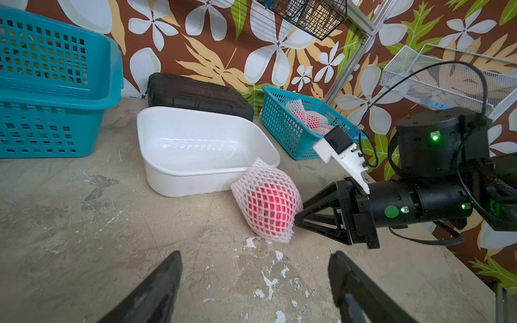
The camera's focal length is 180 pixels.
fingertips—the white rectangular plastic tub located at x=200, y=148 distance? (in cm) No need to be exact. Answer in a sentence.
Measured at the fingertips, my distance to the white rectangular plastic tub is 32 cm.

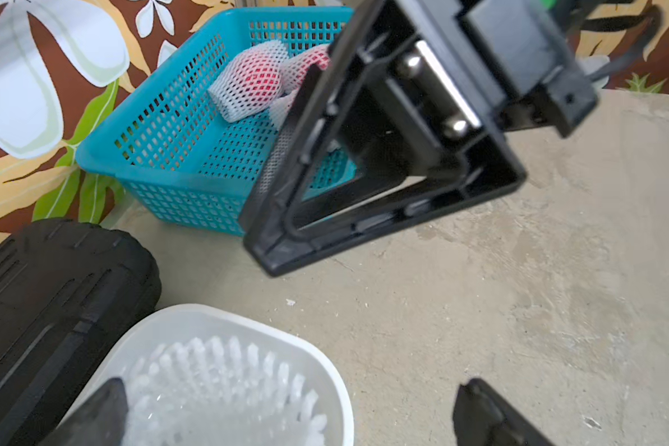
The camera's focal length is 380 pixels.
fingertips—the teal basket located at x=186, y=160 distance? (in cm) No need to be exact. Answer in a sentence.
Measured at the fingertips, my distance to the teal basket is 41 cm.

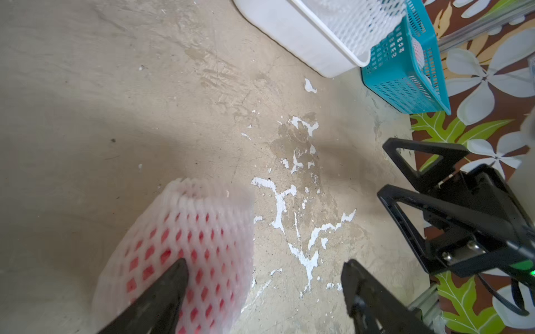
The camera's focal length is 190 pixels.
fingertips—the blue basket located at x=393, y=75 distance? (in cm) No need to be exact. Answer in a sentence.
Measured at the fingertips, my distance to the blue basket is 45 cm.

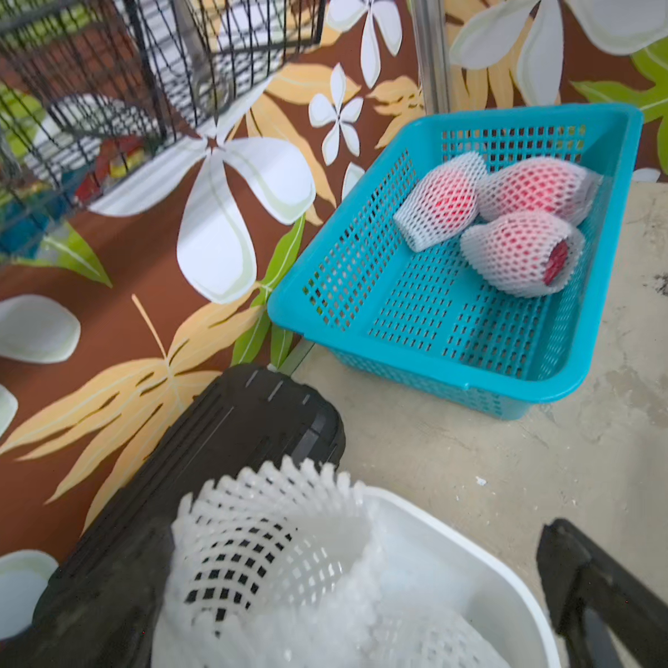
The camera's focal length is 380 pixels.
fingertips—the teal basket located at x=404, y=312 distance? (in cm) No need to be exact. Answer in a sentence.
Measured at the fingertips, my distance to the teal basket is 35 cm.

